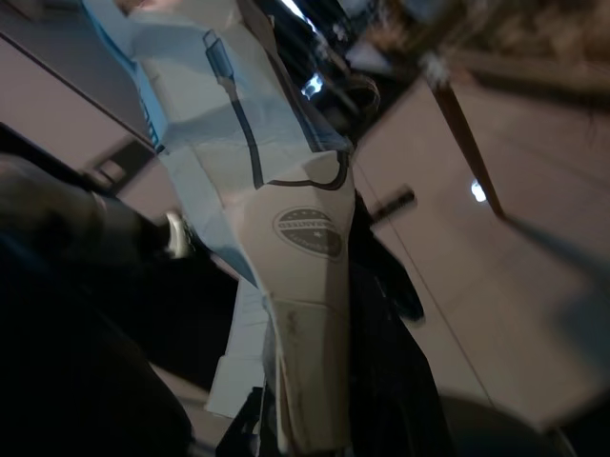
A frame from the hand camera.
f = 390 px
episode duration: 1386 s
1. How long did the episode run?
1386 seconds
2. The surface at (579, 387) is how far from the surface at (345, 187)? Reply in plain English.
As the crow flies, the surface at (345, 187) to the surface at (579, 387) is 1.000m.
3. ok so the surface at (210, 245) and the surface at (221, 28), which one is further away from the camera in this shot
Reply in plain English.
Between the surface at (210, 245) and the surface at (221, 28), the object deeper in the scene is the surface at (221, 28).
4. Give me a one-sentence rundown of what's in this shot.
A creased pale package with printed graphics and an oval badge is close to the camera, with a dim, blurry indoor scene and light tiled floor behind it.
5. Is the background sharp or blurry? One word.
Blurry
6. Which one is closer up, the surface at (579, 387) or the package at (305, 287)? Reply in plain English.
Measured from the camera, the closer of the surface at (579, 387) and the package at (305, 287) is the package at (305, 287).
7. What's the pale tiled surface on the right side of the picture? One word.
Floor
